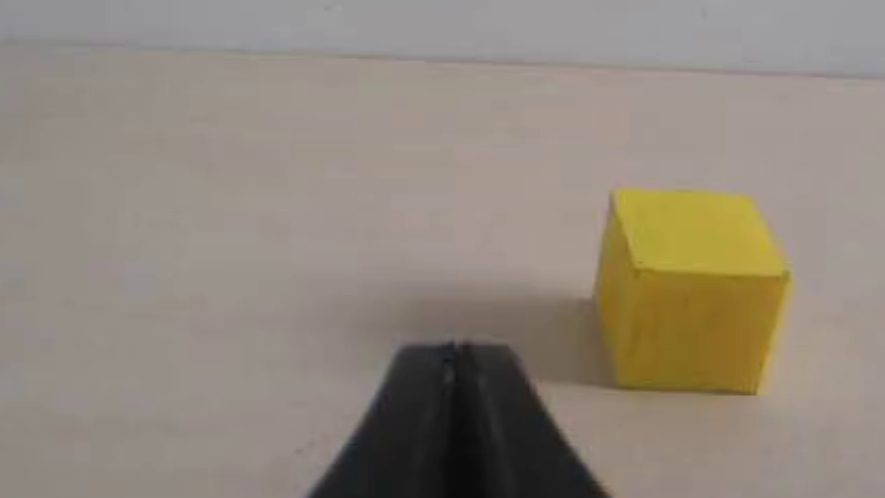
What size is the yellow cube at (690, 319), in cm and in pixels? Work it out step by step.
True size ≈ 8.1 cm
Endpoints: (687, 389), (697, 191)
Apparent size = √((697 - 687)² + (389 - 191)²) = 198 px
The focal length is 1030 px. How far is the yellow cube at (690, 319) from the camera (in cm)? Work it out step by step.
Depth = focal length × true size / apparent size = 1030 × 8.1 / 198 = 42.1 cm
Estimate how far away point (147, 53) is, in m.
0.678
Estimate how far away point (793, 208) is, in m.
0.536
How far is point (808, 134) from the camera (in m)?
0.611
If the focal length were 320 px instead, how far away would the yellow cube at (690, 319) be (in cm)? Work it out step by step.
Depth = focal length × true size / apparent size = 320 × 8.1 / 198 = 13.1 cm
